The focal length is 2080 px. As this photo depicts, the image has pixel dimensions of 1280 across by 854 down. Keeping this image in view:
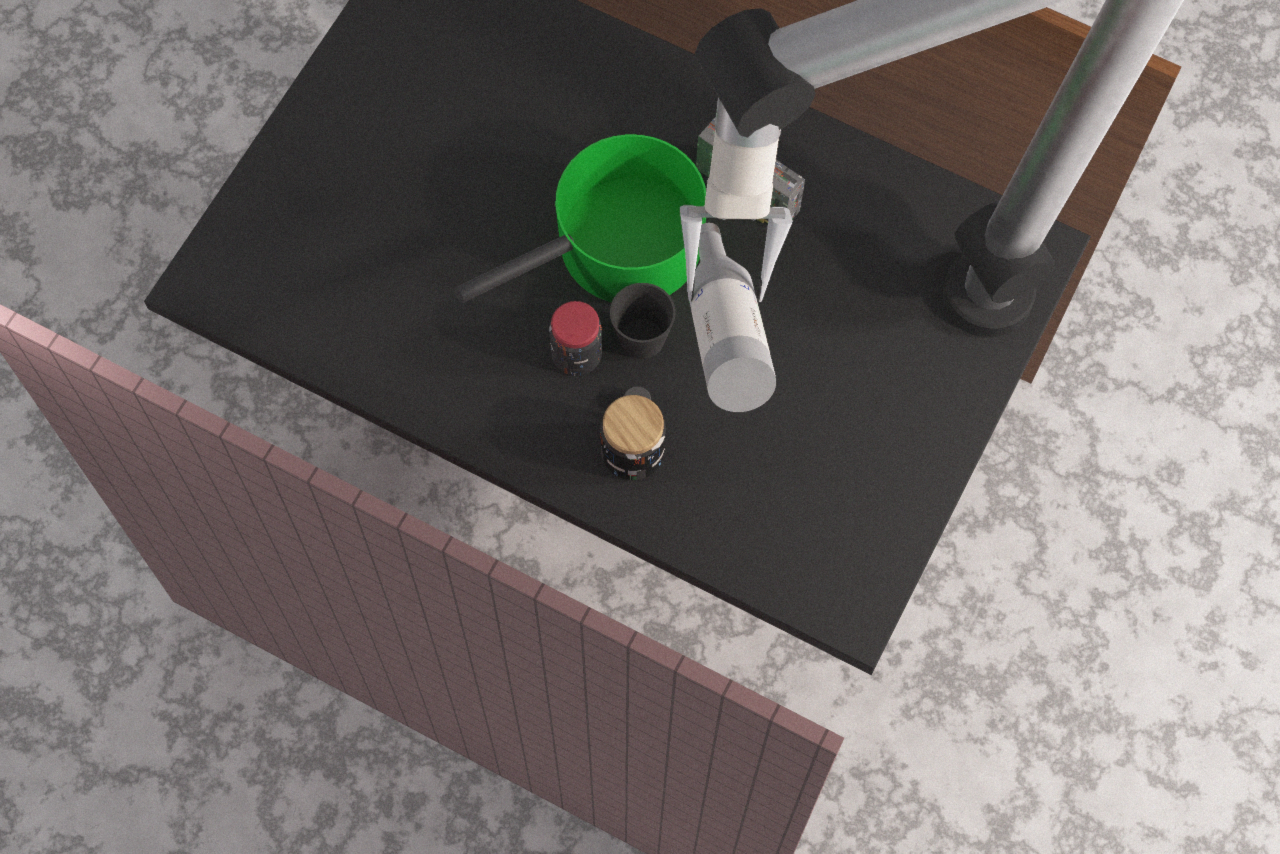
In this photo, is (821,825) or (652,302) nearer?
(652,302)

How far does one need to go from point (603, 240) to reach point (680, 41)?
0.529 m

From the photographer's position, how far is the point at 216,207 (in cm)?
285.5

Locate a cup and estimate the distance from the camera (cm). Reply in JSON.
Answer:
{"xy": [642, 319], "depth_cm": 279.4}

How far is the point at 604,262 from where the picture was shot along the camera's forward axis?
2825mm

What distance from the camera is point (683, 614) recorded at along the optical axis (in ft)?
11.429

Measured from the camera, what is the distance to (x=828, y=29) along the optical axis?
2.153m

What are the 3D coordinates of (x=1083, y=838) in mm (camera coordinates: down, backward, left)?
(663, -3351, -715)

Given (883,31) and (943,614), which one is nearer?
(883,31)

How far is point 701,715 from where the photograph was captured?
7.736 feet

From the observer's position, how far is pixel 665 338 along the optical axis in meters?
2.732

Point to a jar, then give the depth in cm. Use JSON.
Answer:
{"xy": [633, 437], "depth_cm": 262.4}

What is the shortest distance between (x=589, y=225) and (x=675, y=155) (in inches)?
6.32

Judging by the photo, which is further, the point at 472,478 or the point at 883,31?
the point at 472,478

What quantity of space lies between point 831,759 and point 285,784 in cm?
139.2

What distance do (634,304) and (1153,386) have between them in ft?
4.160

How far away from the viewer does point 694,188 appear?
279.5 cm

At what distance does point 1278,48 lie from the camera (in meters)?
3.898

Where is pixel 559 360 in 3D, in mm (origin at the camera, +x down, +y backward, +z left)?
(-87, -2734, 106)
